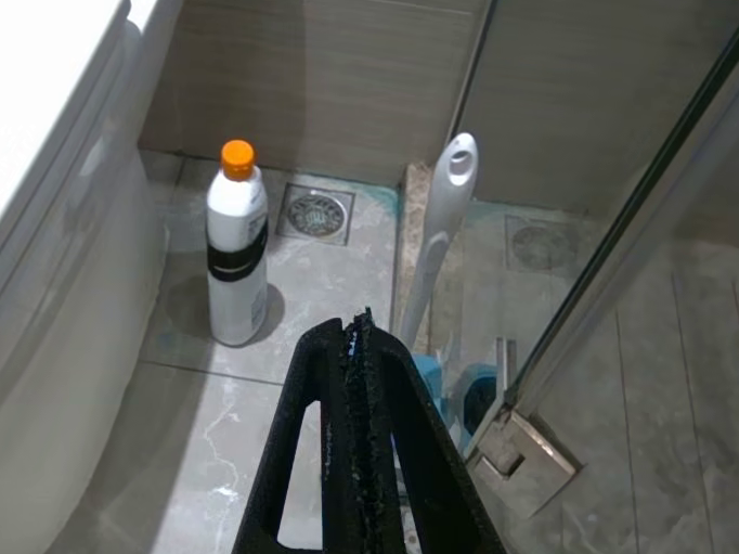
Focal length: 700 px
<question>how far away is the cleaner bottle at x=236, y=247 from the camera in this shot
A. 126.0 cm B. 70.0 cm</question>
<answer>B</answer>
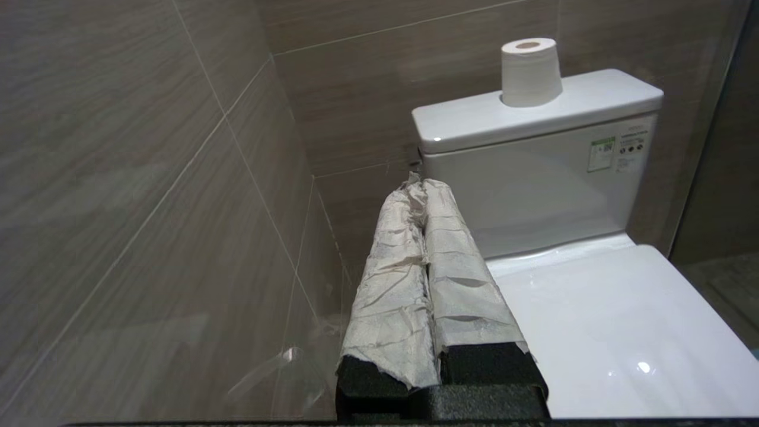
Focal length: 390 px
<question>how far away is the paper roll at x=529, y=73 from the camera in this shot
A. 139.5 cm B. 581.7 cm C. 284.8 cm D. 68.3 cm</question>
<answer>D</answer>
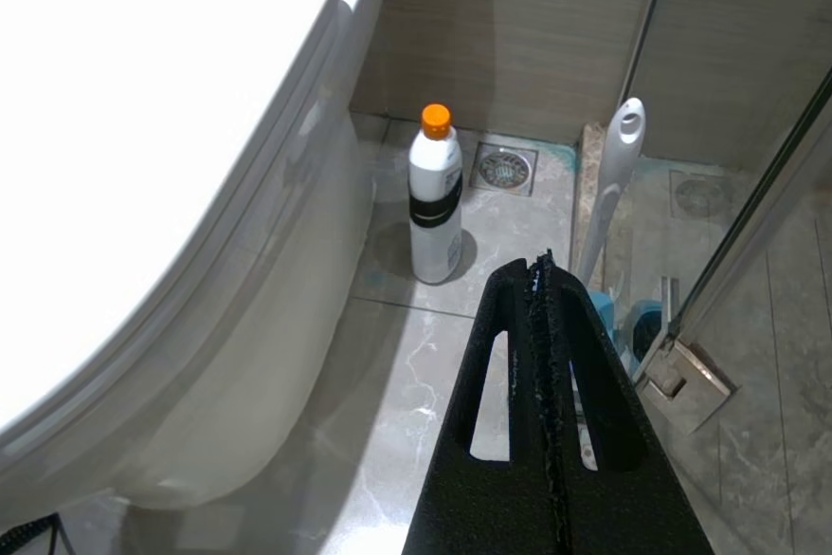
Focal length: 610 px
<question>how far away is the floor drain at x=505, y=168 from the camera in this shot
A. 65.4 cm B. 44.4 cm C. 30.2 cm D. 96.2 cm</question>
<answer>D</answer>
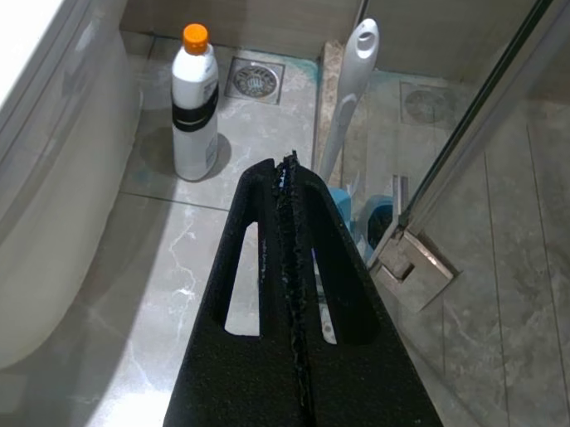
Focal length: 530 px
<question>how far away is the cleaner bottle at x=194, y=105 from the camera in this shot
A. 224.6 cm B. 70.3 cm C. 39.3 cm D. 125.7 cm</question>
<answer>B</answer>
